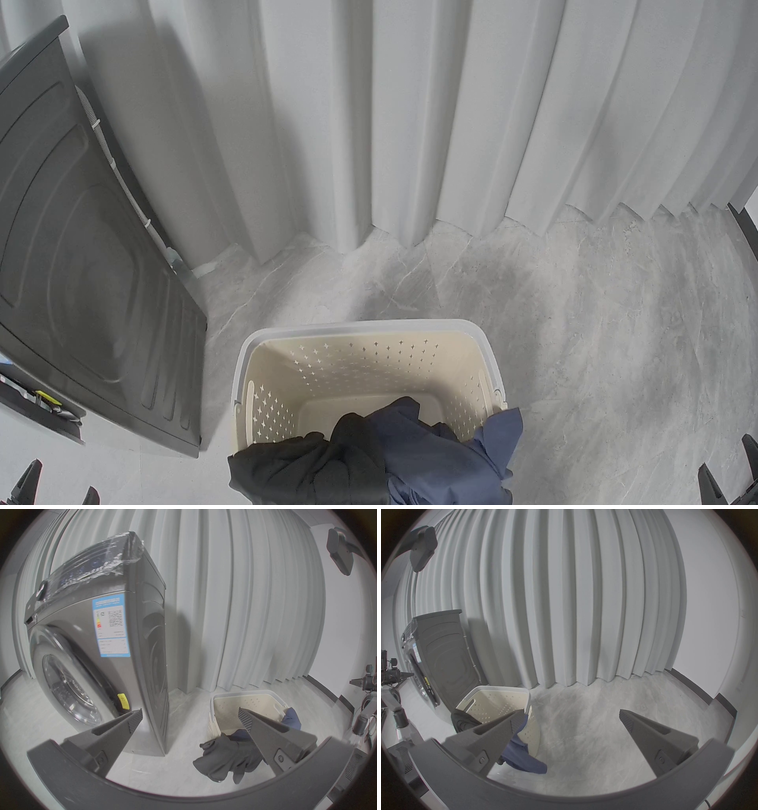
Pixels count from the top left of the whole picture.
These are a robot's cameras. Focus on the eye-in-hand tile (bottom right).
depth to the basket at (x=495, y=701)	50.7 centimetres
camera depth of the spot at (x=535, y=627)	72.6 centimetres
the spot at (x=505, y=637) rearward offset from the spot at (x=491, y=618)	13.7 centimetres
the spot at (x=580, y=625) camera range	79.8 centimetres
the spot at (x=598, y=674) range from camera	105.6 centimetres
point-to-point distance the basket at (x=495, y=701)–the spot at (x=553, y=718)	41.5 centimetres
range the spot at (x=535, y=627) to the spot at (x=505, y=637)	31.8 centimetres
